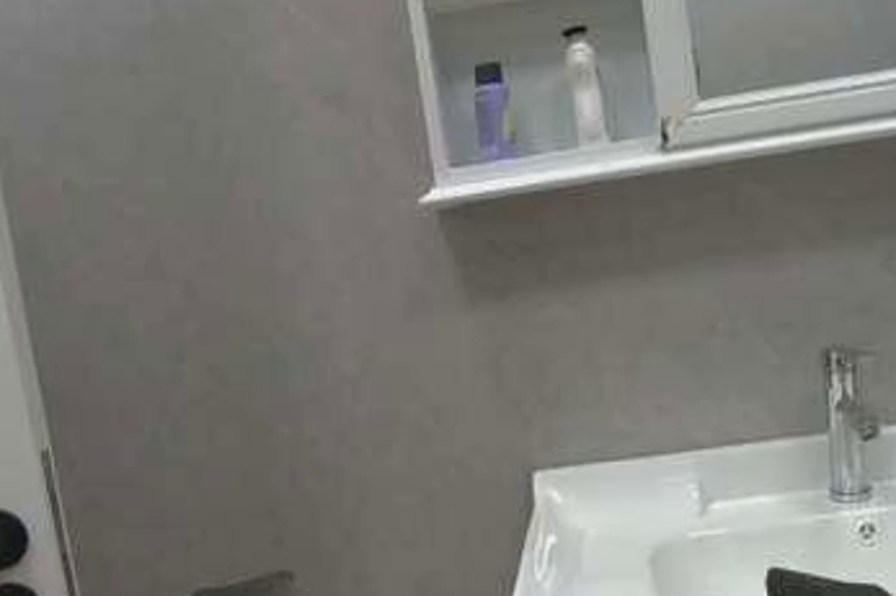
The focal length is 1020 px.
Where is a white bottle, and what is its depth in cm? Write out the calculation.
Position in the image: (582, 58)
Edge pixels: (575, 26), (593, 143)
Apparent span = √((593 − 575)² + (143 − 26)²) = 118 px
Physical span ≈ 14.3 cm
Depth = focal length × physical span ÷ apparent span = 1020 × 14.3 ÷ 118 = 123.6 cm
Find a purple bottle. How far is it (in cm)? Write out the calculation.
Position in the image: (494, 125)
Edge pixels: (489, 62), (497, 157)
Apparent span = √((497 − 489)² + (157 − 62)²) = 95 px
Physical span ≈ 11.5 cm
Depth = focal length × physical span ÷ apparent span = 1020 × 11.5 ÷ 95 = 123.5 cm
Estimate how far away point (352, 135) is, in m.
1.337
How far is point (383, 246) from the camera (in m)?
1.350
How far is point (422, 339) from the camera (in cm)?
136.0
